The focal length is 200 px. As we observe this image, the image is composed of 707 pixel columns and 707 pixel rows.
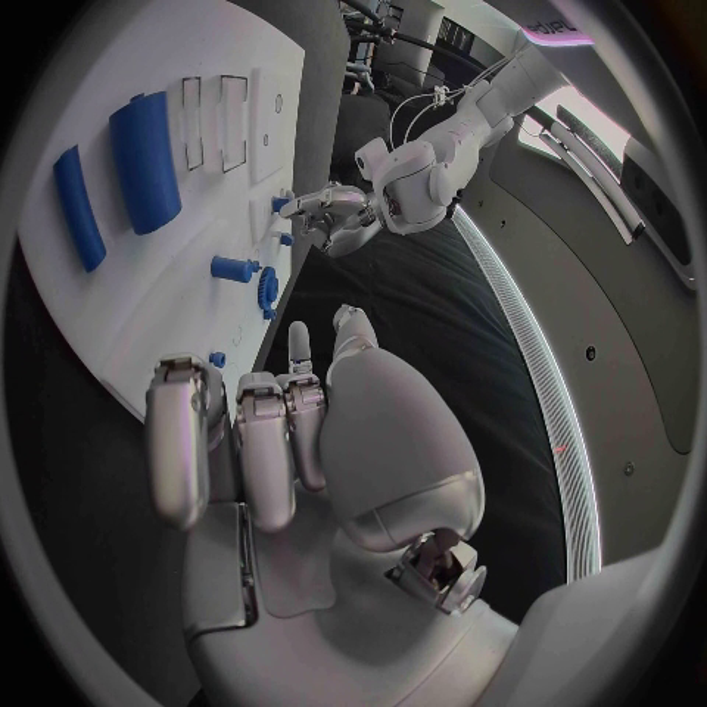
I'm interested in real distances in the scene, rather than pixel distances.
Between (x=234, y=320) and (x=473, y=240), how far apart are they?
2686 millimetres

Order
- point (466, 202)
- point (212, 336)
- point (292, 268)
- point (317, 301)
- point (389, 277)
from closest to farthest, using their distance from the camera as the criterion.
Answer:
point (212, 336) < point (292, 268) < point (317, 301) < point (389, 277) < point (466, 202)

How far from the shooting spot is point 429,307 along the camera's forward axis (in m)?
1.176

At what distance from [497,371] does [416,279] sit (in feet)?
2.410

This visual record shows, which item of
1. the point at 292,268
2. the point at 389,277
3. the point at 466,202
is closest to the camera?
the point at 292,268

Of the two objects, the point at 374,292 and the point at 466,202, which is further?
the point at 466,202

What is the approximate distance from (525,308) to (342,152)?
66.24 inches

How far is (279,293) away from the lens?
41.3 cm

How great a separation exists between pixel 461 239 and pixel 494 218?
49.2 centimetres

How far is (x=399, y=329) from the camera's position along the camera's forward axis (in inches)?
39.87

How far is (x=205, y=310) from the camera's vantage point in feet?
0.501

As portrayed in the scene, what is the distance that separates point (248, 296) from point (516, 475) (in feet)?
4.114

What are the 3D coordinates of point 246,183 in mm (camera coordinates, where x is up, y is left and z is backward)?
(157, 117, -180)

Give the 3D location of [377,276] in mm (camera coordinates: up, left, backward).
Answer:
(384, -186, -1196)

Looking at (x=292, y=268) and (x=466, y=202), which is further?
(x=466, y=202)

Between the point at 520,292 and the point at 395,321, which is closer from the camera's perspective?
the point at 395,321

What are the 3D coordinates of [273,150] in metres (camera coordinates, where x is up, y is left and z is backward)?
(0.219, 0.101, -0.204)

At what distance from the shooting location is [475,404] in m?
0.886

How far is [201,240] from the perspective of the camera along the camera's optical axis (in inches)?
5.09

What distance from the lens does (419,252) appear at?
153.8 cm

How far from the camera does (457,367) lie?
978 millimetres

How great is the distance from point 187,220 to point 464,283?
1.829m

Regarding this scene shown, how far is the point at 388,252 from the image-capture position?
54.68 inches
